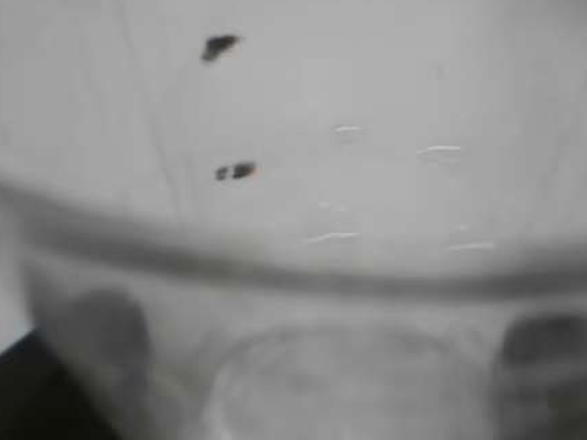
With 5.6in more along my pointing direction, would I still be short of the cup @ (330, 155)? No.
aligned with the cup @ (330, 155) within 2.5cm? Yes.
